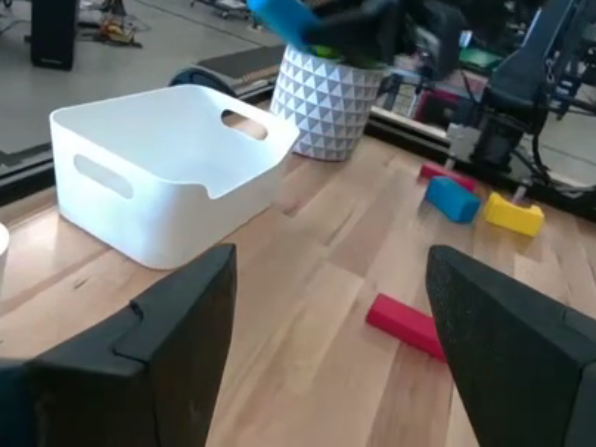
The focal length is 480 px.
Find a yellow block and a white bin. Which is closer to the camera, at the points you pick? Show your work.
Yellow block: at (521, 219), depth ≈ 57.7 cm
White bin: at (134, 146), depth ≈ 44.9 cm
Compare the depths: 44.9 < 57.7
Closer: white bin
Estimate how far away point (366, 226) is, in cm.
50.3
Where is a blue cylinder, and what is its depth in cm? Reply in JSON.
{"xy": [275, 5], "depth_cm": 35.9}
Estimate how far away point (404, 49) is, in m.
0.395
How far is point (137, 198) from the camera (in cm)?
33.2
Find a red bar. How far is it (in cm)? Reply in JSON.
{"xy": [393, 316], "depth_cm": 36.0}
